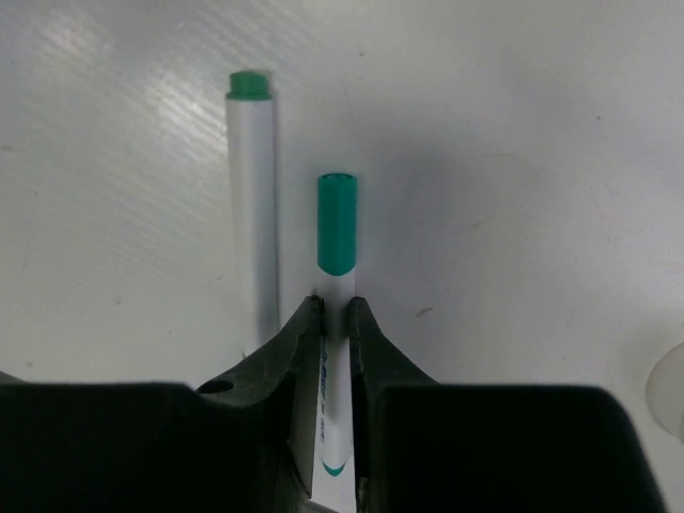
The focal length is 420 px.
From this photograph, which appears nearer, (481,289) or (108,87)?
(108,87)

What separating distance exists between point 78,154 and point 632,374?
215 mm

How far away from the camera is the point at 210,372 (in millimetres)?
161

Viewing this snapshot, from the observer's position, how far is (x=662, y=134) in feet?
0.422

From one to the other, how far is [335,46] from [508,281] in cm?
9.6

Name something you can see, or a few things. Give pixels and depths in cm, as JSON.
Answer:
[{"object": "green-capped marker", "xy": [336, 230], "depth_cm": 13.2}]

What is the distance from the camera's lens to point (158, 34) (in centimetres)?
11.5

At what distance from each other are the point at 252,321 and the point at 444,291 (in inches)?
2.70

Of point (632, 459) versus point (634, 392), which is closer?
point (632, 459)

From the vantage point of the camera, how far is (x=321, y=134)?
12.6 centimetres

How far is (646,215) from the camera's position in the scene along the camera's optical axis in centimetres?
13.9

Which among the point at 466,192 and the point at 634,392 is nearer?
the point at 466,192

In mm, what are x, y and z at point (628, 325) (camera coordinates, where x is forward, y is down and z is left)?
(157, 27, -105)

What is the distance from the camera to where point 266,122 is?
12.4cm

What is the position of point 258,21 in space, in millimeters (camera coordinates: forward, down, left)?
(114, -64, 25)

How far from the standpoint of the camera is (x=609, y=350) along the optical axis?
161mm

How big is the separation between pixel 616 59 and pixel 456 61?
0.152 ft

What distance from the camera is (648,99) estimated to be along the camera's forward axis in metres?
0.124
